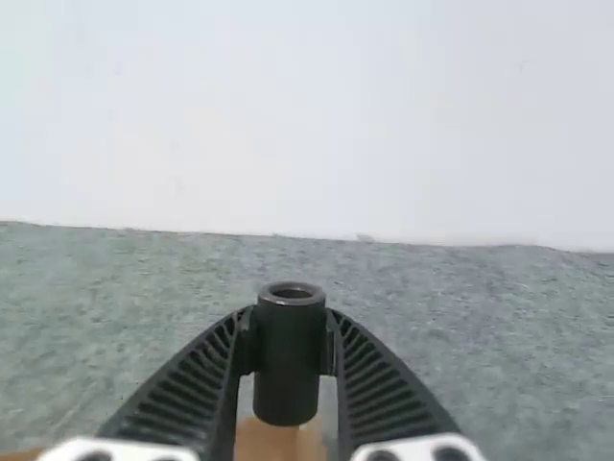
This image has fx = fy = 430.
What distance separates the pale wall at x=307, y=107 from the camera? The camera is 14.5 in from the pale wall at x=307, y=107.
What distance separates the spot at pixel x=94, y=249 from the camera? The camera is 14.7 in from the spot at pixel x=94, y=249.
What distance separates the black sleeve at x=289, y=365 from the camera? The camera is 4.7 in from the black sleeve at x=289, y=365.
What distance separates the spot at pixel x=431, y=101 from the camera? The camera is 14.1 in from the spot at pixel x=431, y=101.
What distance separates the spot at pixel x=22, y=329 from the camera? The camera is 11.0 in from the spot at pixel x=22, y=329.
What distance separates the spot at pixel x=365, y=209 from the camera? The camera is 16.8 in from the spot at pixel x=365, y=209.
